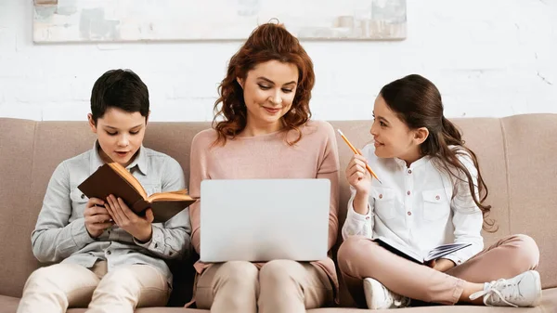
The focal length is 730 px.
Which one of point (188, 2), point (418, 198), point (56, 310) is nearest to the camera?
point (56, 310)

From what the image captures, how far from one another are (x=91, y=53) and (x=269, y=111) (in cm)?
91

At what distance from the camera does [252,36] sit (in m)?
2.38

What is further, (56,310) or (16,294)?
(16,294)

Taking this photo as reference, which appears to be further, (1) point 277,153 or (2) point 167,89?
(2) point 167,89

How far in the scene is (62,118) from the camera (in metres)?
2.85

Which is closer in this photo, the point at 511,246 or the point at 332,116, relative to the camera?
the point at 511,246

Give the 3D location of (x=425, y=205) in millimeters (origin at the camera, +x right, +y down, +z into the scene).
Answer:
(466, 156, 2330)

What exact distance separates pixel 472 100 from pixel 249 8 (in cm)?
96

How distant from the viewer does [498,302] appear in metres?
1.98

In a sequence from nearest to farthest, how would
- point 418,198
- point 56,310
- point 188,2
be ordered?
point 56,310, point 418,198, point 188,2

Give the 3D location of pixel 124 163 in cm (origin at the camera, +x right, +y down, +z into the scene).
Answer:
(-50, 2, 240)

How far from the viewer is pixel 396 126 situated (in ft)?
7.61

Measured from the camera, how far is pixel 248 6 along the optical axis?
2.85 metres

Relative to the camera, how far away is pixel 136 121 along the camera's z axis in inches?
90.7

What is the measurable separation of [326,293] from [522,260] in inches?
21.8

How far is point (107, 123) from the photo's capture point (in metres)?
2.29

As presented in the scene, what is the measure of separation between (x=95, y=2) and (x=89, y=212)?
1.01 m

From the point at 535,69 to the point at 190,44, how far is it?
139cm

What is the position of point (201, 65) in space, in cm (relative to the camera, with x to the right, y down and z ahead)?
(-30, -35, 287)

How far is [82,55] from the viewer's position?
285 centimetres

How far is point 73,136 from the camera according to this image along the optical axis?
8.32 ft

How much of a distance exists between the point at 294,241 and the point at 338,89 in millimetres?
1061
